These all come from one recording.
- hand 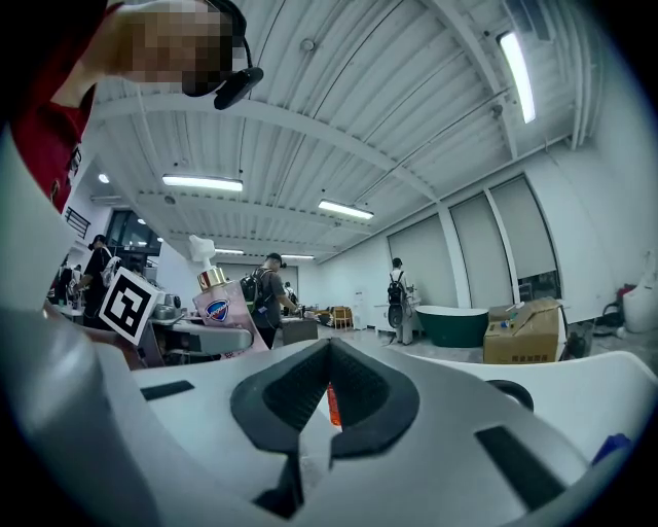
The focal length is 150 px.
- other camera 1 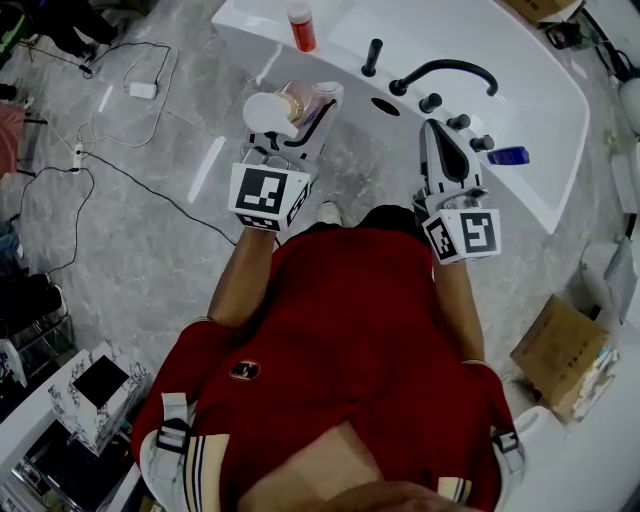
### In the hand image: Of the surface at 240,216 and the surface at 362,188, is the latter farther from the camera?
No

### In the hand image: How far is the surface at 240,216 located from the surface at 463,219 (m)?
4.92 m

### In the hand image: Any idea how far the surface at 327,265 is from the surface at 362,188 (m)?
3.91 m

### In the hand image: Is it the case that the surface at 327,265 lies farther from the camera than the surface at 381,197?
Yes

